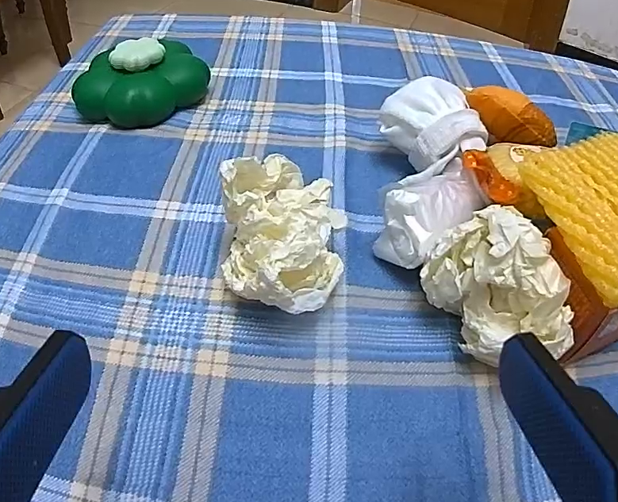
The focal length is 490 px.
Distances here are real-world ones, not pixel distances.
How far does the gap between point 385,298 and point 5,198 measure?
0.715 ft

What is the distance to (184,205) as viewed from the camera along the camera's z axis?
250mm

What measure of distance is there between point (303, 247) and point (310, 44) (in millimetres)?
260

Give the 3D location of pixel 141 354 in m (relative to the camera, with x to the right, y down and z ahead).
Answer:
(-0.069, 0.044, 0.192)

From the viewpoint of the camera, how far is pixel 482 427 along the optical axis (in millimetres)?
178

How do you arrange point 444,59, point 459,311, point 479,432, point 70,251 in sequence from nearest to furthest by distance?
point 479,432
point 459,311
point 70,251
point 444,59

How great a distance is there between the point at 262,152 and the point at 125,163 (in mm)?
82

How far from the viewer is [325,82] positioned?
34.2cm

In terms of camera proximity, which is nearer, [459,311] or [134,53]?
[459,311]

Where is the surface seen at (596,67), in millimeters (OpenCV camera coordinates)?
(301, -181, 415)

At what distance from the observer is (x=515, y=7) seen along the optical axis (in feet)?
5.595

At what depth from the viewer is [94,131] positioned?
0.947ft

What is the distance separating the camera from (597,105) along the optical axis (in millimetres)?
359

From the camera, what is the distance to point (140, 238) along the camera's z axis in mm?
234

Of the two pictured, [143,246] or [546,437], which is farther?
[143,246]

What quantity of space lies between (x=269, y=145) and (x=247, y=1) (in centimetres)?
186.5

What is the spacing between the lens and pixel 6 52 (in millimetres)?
1534

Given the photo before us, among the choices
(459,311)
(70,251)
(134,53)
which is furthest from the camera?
(134,53)

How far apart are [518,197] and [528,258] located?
0.141 ft

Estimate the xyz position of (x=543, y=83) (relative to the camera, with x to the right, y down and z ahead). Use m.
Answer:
(0.207, -0.141, 0.373)

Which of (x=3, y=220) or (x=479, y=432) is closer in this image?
(x=479, y=432)

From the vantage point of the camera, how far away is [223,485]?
159mm

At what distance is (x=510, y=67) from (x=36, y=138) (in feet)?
1.282
